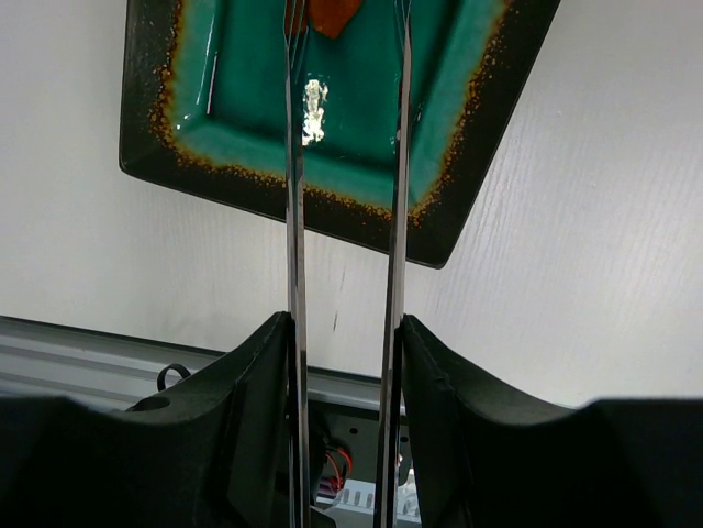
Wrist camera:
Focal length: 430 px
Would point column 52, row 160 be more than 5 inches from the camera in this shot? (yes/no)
yes
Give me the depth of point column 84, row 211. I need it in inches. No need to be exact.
Close to 12 inches.
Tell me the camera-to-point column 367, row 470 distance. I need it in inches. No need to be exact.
14 inches.
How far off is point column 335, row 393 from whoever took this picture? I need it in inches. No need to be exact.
It's about 13 inches away.
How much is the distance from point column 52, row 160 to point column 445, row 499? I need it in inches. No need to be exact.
Roughly 13 inches in a straight line.
